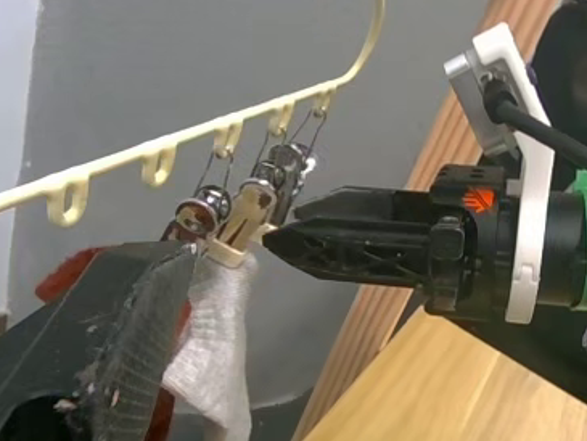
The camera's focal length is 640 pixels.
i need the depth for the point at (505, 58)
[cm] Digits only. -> 22.4
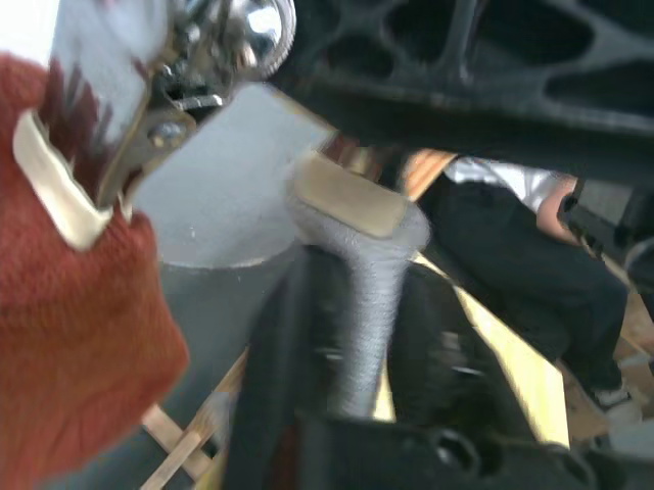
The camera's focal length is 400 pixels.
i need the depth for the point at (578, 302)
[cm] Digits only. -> 84.0
